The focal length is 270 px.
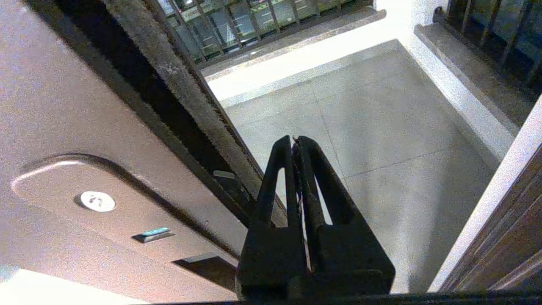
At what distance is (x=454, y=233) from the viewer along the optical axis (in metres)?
1.079

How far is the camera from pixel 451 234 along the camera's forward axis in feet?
3.541

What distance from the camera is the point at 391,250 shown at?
1.119m

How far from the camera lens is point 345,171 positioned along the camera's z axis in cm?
140.2
